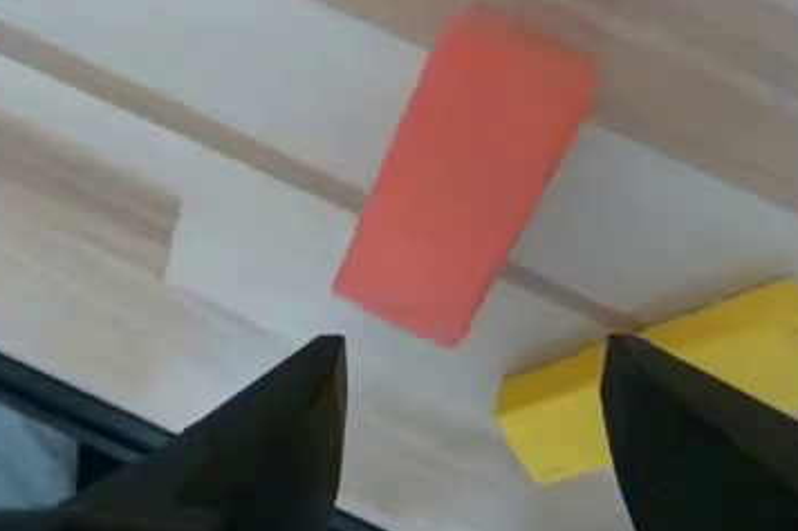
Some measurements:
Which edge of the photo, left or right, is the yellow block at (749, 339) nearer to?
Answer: right
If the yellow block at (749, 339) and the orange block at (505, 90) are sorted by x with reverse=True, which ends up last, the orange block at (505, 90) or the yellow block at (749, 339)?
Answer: the orange block
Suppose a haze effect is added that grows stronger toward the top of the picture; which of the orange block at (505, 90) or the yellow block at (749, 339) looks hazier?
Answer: the orange block
